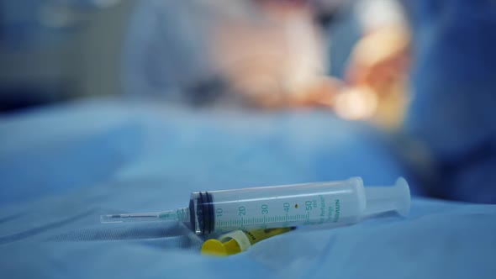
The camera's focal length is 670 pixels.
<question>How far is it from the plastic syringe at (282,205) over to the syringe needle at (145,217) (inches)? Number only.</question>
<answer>3.6</answer>
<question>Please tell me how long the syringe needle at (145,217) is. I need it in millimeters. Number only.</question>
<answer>56</answer>
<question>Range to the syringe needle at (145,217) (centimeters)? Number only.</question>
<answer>44.7</answer>
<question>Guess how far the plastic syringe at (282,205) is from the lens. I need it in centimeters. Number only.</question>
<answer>44.4</answer>
